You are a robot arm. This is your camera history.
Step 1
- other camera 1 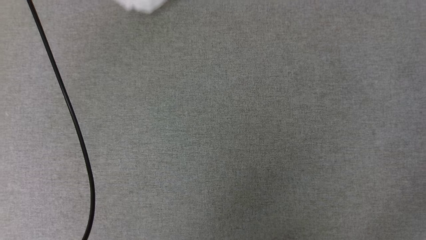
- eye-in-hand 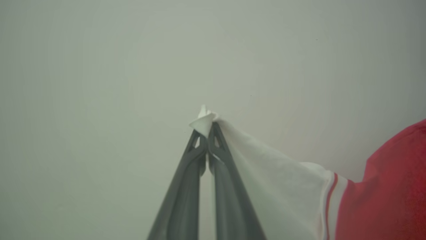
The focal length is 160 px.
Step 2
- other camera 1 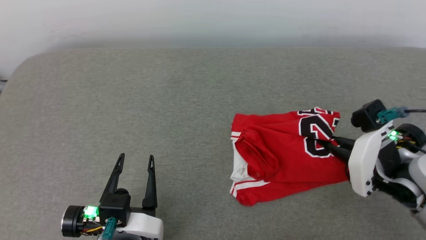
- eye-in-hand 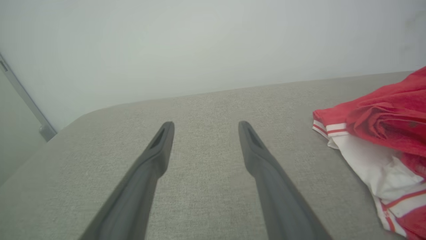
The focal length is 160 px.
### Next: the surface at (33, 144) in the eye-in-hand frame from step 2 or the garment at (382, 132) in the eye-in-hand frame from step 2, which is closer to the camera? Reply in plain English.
For the surface at (33, 144) in the eye-in-hand frame from step 2 versus the garment at (382, 132) in the eye-in-hand frame from step 2, closer to the camera is the garment at (382, 132) in the eye-in-hand frame from step 2.

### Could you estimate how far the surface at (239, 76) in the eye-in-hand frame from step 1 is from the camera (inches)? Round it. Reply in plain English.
The range from the camera to the surface at (239, 76) in the eye-in-hand frame from step 1 is 15 in.

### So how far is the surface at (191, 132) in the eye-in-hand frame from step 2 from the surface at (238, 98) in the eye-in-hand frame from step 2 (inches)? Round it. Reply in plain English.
Measured point to point, the surface at (191, 132) in the eye-in-hand frame from step 2 and the surface at (238, 98) in the eye-in-hand frame from step 2 are 6 in apart.

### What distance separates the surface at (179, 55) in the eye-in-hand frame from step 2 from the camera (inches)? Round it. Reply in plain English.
The surface at (179, 55) in the eye-in-hand frame from step 2 sits 22 in from the camera.

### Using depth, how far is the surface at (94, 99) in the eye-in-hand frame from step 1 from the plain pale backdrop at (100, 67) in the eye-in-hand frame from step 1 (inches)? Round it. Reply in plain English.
The surface at (94, 99) in the eye-in-hand frame from step 1 and the plain pale backdrop at (100, 67) in the eye-in-hand frame from step 1 sit about 3 in from each other.

